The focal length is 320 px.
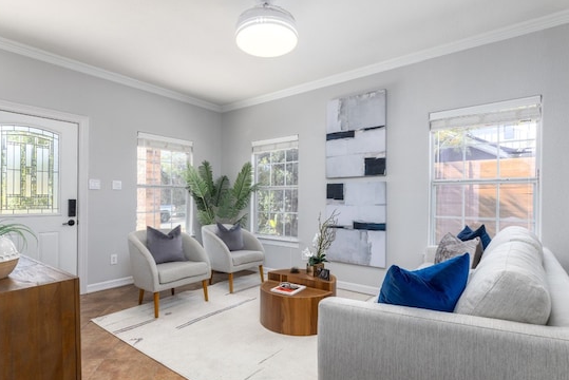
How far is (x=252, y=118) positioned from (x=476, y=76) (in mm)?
2984

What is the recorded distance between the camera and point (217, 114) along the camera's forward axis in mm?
5394

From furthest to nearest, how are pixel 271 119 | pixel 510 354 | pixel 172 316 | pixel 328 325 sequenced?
pixel 271 119 > pixel 172 316 > pixel 328 325 > pixel 510 354

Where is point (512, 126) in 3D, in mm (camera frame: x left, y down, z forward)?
(-2173, -608, 3155)

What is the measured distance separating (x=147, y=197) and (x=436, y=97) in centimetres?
378

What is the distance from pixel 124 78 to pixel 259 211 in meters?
2.61

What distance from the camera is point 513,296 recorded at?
4.05ft

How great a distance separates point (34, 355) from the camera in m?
0.95

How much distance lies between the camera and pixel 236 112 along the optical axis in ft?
17.2

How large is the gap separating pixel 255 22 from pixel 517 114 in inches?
99.8

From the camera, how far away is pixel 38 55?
331 centimetres

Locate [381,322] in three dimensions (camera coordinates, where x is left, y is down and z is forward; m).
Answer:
(-0.41, 0.57, 1.38)

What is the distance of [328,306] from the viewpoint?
1.52 metres

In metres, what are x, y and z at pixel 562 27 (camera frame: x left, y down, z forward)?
(-2.37, -1.39, 2.86)

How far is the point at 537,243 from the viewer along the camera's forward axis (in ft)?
7.42

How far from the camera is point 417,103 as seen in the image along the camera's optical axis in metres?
3.57

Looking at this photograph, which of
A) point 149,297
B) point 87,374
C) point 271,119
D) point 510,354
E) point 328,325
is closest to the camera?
point 510,354

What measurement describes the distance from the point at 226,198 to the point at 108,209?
162cm

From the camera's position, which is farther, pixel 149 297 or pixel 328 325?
pixel 149 297

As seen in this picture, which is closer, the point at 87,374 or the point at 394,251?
the point at 87,374

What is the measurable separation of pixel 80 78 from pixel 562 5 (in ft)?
15.5

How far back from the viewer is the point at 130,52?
337 centimetres
